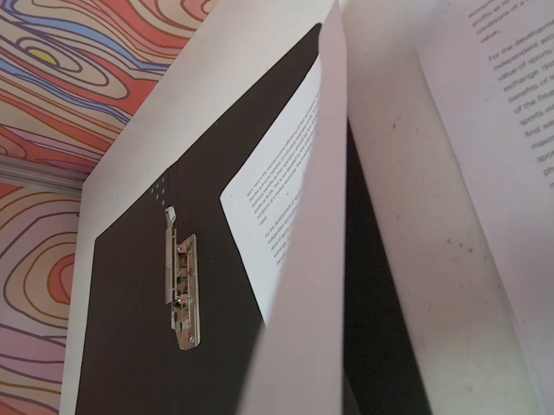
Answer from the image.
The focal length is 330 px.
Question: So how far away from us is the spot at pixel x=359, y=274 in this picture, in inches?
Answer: about 7.9 in

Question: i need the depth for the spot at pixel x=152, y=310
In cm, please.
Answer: about 39.1 cm

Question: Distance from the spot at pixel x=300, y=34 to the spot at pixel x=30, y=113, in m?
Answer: about 0.538 m

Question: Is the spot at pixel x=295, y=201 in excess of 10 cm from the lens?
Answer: yes

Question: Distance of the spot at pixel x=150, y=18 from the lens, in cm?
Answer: about 48.5 cm

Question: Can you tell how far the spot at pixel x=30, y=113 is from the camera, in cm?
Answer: about 61.2 cm

